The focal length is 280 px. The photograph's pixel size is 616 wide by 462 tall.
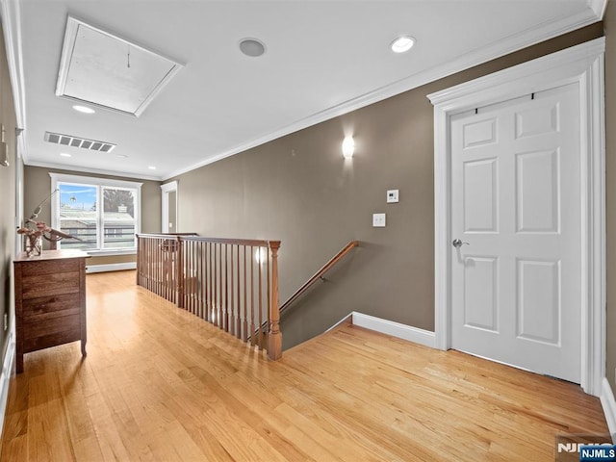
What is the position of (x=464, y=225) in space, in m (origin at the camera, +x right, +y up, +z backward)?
(1.30, 0.04, -2.31)

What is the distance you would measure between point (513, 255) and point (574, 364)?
78 cm

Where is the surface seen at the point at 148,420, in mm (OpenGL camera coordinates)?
(-869, -1031, -1517)

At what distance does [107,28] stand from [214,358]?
245cm

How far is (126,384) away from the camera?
6.09 feet

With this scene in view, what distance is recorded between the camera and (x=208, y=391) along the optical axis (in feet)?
5.83

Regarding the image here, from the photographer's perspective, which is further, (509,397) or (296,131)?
(296,131)

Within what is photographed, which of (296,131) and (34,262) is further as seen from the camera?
(296,131)

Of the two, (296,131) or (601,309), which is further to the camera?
(296,131)

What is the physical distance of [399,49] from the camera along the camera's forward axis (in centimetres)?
213

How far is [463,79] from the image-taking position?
89.1 inches

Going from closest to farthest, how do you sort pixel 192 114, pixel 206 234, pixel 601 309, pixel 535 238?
pixel 601 309 < pixel 535 238 < pixel 192 114 < pixel 206 234

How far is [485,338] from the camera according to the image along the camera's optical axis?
87.6 inches

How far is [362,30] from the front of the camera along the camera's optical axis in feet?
6.29

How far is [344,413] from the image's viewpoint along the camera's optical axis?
1.58 m

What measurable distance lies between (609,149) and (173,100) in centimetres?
355

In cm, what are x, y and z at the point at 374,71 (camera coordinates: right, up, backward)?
(58, 139, -242)

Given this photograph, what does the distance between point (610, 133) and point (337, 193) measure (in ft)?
6.94

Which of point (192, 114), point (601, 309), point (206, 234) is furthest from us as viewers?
point (206, 234)

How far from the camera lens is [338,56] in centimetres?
221

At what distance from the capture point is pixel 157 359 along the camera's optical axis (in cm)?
219

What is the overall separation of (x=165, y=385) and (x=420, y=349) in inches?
77.7

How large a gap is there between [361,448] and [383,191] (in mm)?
2068
